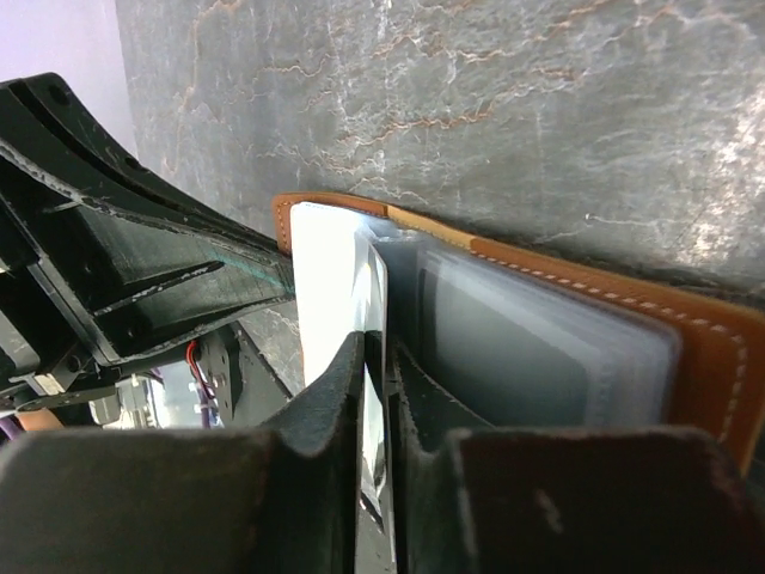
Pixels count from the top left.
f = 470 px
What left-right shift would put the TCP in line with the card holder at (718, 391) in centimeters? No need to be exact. Around 5 centimeters to the right.
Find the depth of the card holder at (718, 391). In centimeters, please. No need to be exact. Maybe 7 centimeters.
